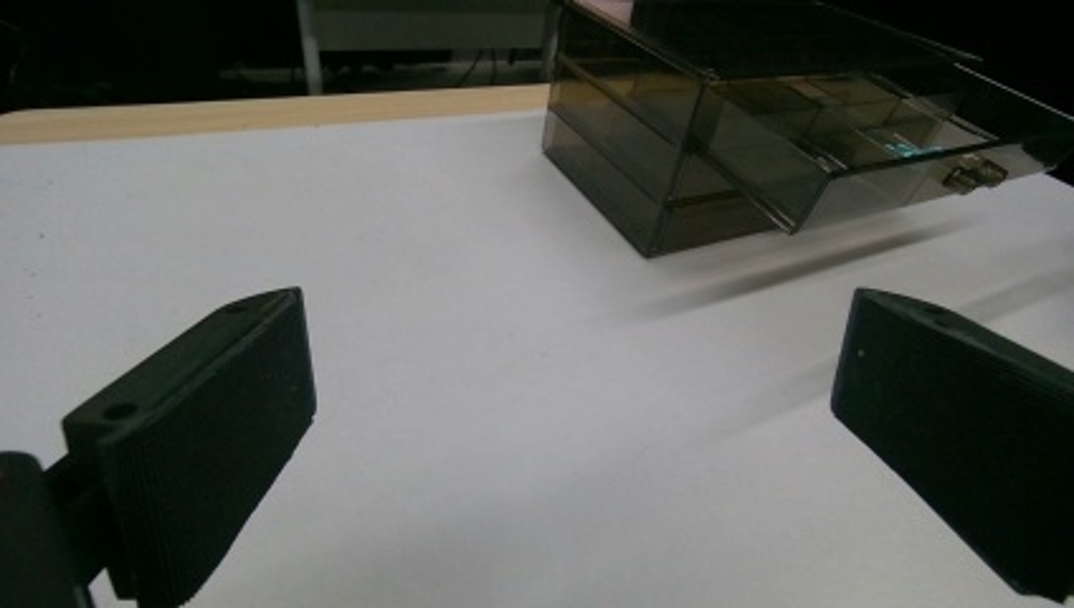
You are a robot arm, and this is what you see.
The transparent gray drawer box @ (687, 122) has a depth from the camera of 11 in.
